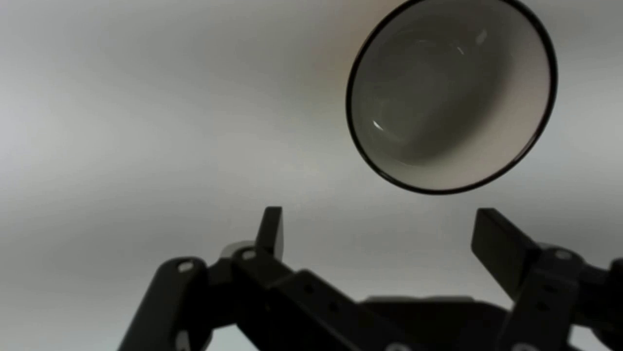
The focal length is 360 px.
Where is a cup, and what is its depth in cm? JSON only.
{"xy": [438, 97], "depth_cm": 24.1}
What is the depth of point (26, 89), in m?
0.267
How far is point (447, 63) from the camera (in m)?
0.232
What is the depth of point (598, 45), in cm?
23.0
